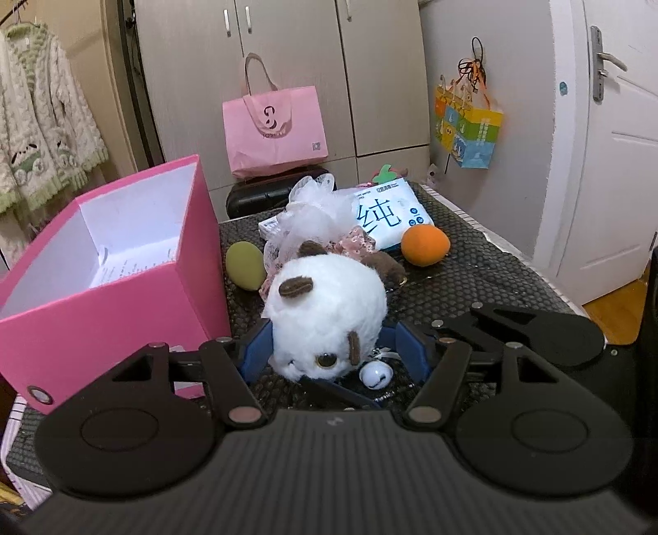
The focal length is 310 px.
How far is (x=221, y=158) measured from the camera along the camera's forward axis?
3.320 ft

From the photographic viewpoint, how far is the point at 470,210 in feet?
3.55

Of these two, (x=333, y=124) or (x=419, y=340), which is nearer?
(x=419, y=340)

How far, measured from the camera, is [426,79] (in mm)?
1069

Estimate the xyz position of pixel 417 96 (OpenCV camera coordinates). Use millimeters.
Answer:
(345, -641, 1096)

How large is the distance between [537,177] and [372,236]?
0.67m

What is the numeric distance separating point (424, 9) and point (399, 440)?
1398 mm

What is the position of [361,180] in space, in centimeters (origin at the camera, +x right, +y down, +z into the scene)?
(11.7, -30.1, 122.3)

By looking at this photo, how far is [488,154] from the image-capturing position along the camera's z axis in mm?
822

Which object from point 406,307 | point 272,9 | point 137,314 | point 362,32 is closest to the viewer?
point 137,314

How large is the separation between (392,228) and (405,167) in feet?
3.40

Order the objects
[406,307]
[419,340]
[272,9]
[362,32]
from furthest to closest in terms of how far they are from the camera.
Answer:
[362,32], [272,9], [406,307], [419,340]

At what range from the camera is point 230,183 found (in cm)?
106.9

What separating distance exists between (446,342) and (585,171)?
906 mm

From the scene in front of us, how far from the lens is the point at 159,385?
0.212 ft

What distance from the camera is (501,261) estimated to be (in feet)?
0.94

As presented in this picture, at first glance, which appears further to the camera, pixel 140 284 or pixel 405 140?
pixel 405 140

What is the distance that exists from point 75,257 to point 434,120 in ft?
4.20

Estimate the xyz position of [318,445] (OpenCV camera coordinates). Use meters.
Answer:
(-0.003, 0.037, 0.051)

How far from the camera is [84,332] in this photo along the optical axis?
0.436ft

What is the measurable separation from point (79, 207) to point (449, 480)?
0.49 m

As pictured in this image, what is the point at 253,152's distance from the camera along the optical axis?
903mm

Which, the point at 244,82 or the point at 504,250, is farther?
the point at 244,82
